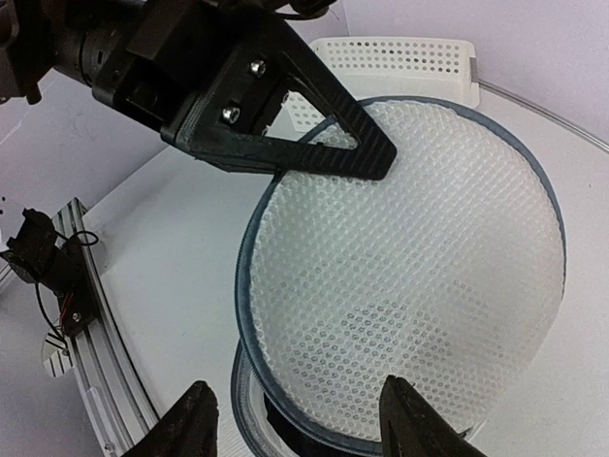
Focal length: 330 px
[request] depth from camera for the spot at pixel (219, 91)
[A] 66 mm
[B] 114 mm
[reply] [B] 114 mm
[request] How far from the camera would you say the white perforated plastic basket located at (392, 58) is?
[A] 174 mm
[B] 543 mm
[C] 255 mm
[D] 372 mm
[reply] [B] 543 mm
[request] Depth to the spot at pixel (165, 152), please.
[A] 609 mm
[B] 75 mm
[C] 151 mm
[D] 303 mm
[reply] [A] 609 mm
